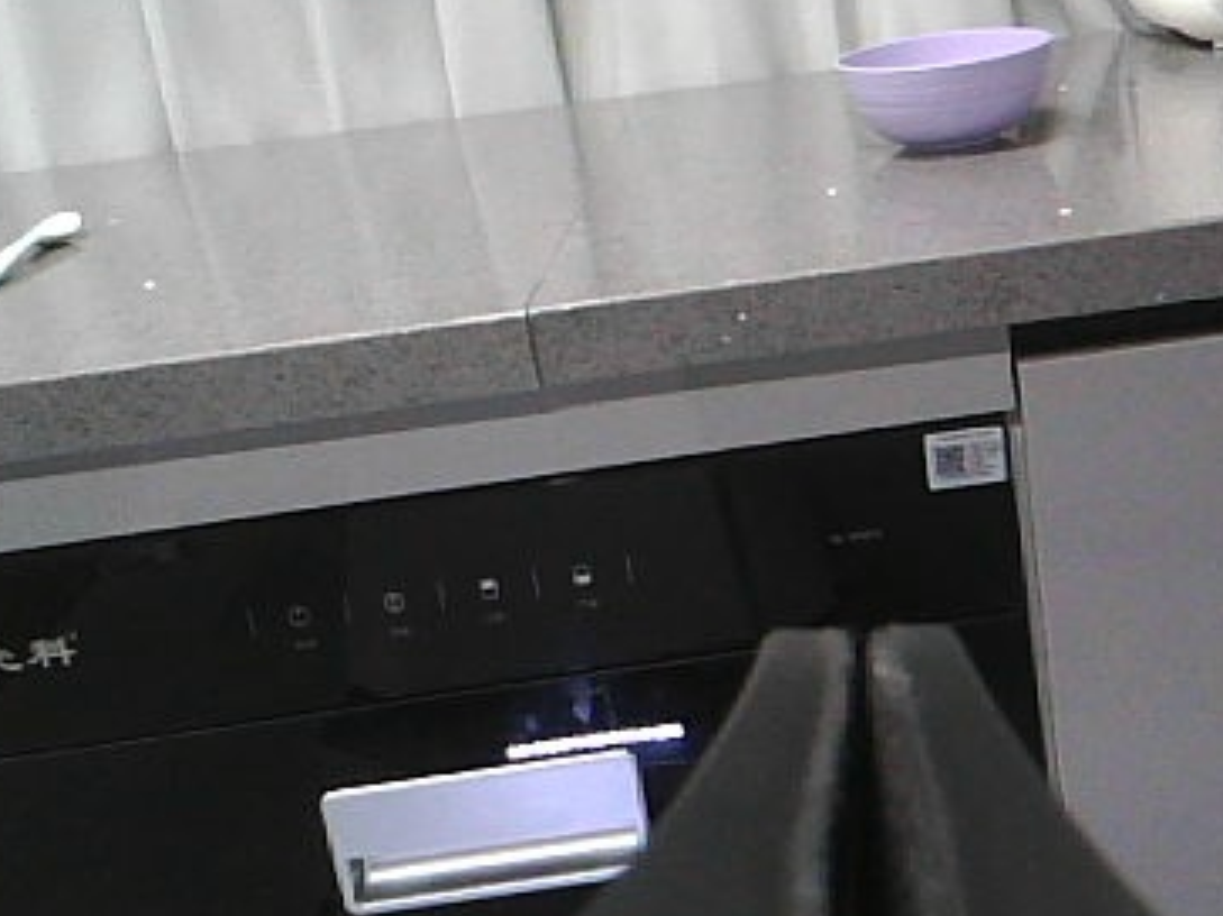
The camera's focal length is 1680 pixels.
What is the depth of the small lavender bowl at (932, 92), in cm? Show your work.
Real size ≈ 11.4 cm
Opposite edges: (852, 104), (1043, 76)
Size in the image = sqrt((1043 - 852)^2 + (104 - 76)^2) = 193 px
Distance from the camera = focal length * real size / size in the image = 1680 * 11.4 / 193 = 99.2 cm
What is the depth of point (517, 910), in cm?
91.3
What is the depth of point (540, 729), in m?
0.880
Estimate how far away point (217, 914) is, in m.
0.902
